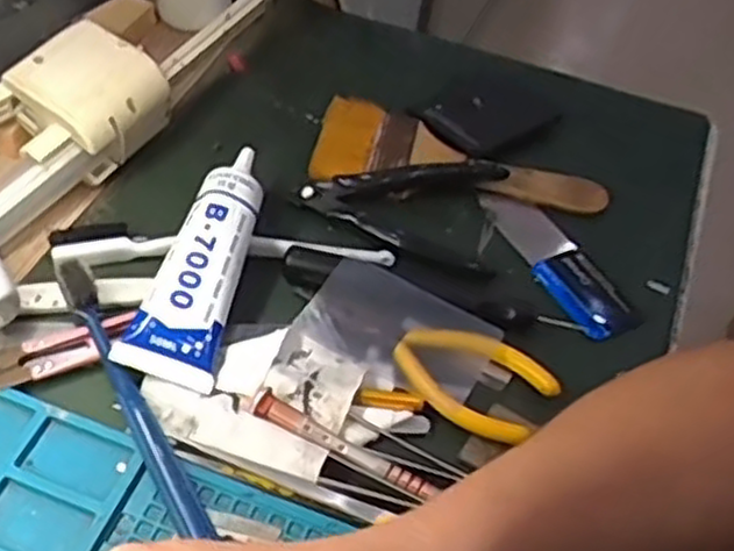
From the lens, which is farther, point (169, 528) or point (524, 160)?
point (524, 160)

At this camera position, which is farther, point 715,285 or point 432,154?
point 715,285

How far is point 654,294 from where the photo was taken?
452 millimetres

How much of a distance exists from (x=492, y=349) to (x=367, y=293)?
66 mm

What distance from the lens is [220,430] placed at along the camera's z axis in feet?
1.161

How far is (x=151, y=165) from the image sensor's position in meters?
0.475

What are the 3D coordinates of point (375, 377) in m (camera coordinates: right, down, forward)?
(0.004, 0.047, 0.387)

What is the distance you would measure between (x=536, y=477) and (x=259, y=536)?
0.116 meters

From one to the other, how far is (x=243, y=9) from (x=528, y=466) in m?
0.323

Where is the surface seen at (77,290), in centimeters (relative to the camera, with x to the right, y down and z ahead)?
(-13.2, 0.6, 37.5)

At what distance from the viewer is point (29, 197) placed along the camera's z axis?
0.412 meters

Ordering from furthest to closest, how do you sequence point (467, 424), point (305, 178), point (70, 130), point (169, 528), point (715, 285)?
point (715, 285)
point (305, 178)
point (70, 130)
point (467, 424)
point (169, 528)

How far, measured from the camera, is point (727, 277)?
1580 millimetres

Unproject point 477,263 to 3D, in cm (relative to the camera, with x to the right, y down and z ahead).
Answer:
(5.6, -0.6, 44.1)

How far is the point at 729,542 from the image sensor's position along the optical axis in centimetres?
32.0

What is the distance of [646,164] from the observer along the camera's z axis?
1.689 ft

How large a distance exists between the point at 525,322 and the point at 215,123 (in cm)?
22.3

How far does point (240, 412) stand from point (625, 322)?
20.1 centimetres

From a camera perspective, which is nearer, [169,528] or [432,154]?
[169,528]

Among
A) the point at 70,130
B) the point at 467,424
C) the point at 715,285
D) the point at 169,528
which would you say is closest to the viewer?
the point at 169,528

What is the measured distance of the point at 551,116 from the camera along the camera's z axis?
20.61 inches

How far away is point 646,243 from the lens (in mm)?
475
